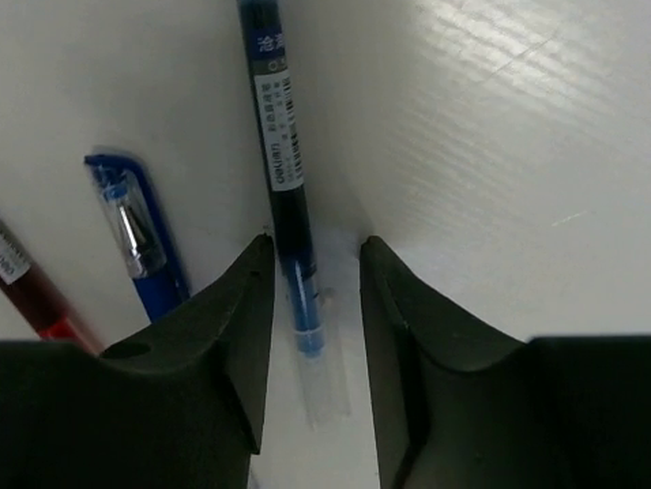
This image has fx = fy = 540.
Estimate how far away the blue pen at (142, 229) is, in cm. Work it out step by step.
True size ≈ 1.4 cm
Edge pixels: (115, 240), (163, 221)
Size in the image = √((163 - 115)² + (240 - 221)²) = 52 px
Depth = focal length · true size / size in the image = 540 · 1.4 / 52 = 14.5 cm
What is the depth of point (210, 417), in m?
0.06
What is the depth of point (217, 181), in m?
0.14
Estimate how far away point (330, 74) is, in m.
0.13
